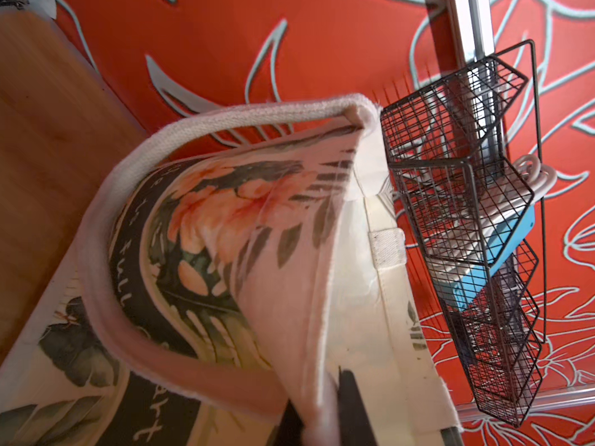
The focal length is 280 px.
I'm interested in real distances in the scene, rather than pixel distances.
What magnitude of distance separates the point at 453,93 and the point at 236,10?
0.256 metres

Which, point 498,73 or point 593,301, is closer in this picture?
point 498,73

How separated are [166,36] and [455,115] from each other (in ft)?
1.152

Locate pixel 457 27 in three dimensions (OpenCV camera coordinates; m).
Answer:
(0.167, -0.191, 0.284)

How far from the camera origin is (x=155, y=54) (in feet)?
1.116

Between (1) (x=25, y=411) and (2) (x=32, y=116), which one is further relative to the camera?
(2) (x=32, y=116)

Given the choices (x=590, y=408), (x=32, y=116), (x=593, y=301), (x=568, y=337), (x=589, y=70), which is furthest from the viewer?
(x=590, y=408)

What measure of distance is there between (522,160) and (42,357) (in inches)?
18.98

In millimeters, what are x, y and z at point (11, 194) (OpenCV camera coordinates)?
(-218, -20, 236)

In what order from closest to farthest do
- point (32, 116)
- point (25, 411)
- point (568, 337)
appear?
point (25, 411) < point (32, 116) < point (568, 337)

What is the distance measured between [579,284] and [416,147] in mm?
438

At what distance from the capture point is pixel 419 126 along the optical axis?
35.0 cm

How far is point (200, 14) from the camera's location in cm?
31.3

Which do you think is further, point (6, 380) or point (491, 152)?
point (491, 152)

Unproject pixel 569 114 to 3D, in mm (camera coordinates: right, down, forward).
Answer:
(341, -128, 330)

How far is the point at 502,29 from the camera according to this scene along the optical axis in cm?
29.1

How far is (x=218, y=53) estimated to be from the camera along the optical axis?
0.332 metres

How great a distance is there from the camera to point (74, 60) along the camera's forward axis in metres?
0.323

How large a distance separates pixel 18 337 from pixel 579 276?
0.759 metres

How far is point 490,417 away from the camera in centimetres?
76.6

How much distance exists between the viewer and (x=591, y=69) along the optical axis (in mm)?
301

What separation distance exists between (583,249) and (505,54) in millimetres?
365

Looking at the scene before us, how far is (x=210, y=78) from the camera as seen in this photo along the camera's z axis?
34.9cm
